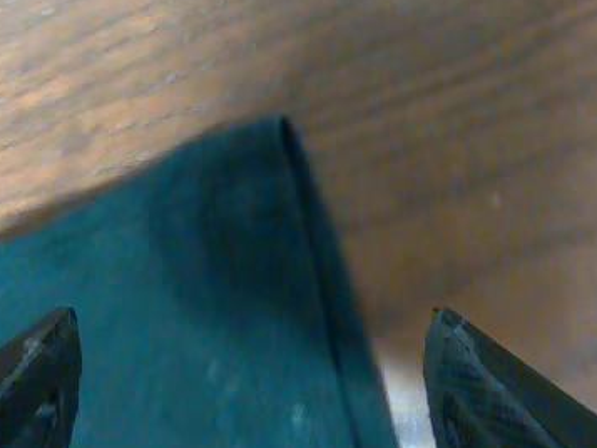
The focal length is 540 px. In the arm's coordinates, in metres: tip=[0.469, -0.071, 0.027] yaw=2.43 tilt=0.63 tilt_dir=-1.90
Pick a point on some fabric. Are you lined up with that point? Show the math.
Fabric: pixel (191, 264)
Where the gripper would land if it went straight down: (289, 324)
Gap right in the image ~ -0.025 m
Gap up in the image ~ 0.013 m
Image right, in the arm's axes = (cos(yaw), sin(yaw)) = (cos(2.43), sin(2.43)) = (-0.757, 0.653)
Image up, in the arm's axes = (-sin(yaw), cos(yaw)) = (-0.653, -0.757)
Move = gap right * image right + gap up * image up = -0.025 * (-0.757, 0.653) + 0.013 * (-0.653, -0.757) = (0.010, -0.026) m
Goal = tip + move = (0.469, -0.071) + (0.010, -0.026) = (0.479, -0.097) m
Distance to move = sqrt(0.010**2 + (-0.026)**2) = 0.028 m
Lined up (within 0.02 m)? 0.028 >= 0.02, so no
